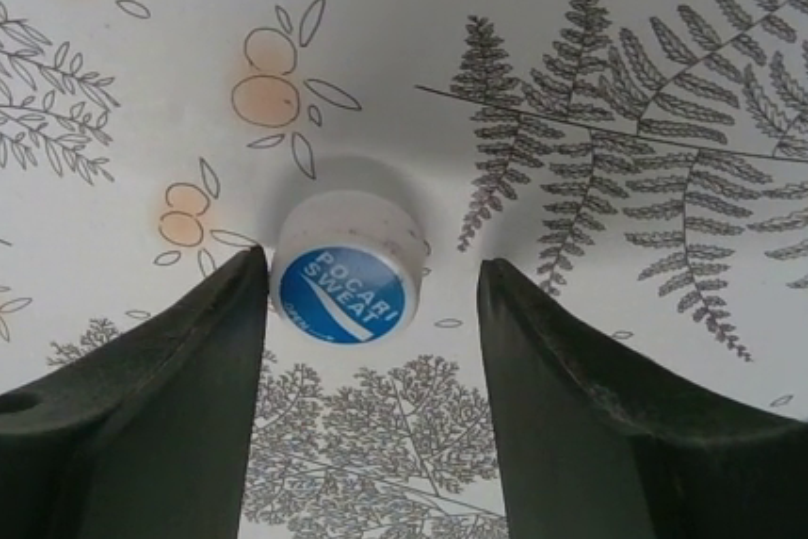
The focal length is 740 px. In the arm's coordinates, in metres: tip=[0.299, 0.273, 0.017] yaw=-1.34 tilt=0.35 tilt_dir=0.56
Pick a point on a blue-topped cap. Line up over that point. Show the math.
Blue-topped cap: at (349, 276)
Going straight down, the gripper lands at: (371, 269)
Offset right in the image ≈ -0.003 m
Offset up in the image ≈ 0.007 m
Image right, in the arm's axes = (cos(yaw), sin(yaw)) = (cos(-1.34), sin(-1.34)) = (0.229, -0.973)
Image up, in the arm's axes = (-sin(yaw), cos(yaw)) = (0.973, 0.229)
Move = offset right * image right + offset up * image up = -0.003 * (0.229, -0.973) + 0.007 * (0.973, 0.229) = (0.006, 0.005) m
New position = tip + move = (0.299, 0.273) + (0.006, 0.005) = (0.305, 0.278) m
Length of the move = sqrt(0.006^2 + 0.005^2) = 0.008 m
Lined up before moving (within 0.02 m)? 0.008 < 0.02, so yes
